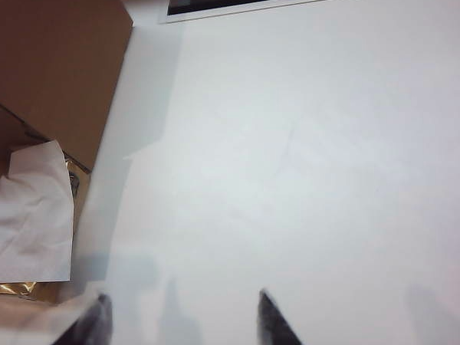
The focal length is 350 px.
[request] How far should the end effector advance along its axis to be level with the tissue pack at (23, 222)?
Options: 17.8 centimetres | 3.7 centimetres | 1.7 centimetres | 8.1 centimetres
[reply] 17.8 centimetres
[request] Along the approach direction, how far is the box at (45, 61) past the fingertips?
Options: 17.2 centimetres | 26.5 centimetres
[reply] 26.5 centimetres
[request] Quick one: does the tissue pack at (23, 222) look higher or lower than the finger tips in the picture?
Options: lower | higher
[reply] higher
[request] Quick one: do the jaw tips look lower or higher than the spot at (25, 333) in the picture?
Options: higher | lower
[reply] higher
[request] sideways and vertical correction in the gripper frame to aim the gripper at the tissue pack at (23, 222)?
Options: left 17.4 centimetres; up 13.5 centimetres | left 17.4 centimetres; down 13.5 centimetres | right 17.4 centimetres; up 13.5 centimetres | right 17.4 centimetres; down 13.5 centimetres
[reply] left 17.4 centimetres; down 13.5 centimetres
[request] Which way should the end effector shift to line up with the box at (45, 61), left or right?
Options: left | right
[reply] left
